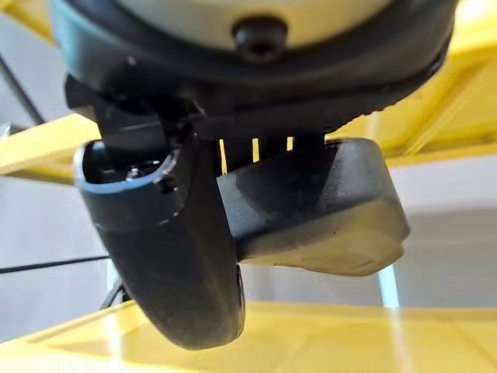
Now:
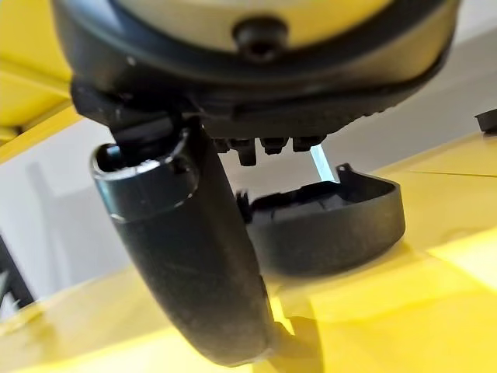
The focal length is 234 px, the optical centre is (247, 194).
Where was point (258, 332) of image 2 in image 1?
on the gripper
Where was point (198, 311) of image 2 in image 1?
on the gripper
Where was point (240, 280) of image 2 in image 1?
on the gripper
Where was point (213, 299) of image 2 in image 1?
on the gripper
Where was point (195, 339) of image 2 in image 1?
on the gripper
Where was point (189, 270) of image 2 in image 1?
on the gripper
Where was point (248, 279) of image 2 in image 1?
on the gripper
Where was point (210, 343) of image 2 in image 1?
on the gripper
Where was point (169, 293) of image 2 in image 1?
on the gripper
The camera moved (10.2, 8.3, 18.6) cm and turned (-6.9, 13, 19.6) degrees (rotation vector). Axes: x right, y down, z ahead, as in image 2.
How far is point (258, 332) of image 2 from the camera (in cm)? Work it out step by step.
In image 1: it moves with the camera, so can't triangulate
Depth by eye ≈ 8.5 cm
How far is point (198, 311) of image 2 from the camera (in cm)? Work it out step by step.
In image 1: it moves with the camera, so can't triangulate
Depth by eye ≈ 7.1 cm
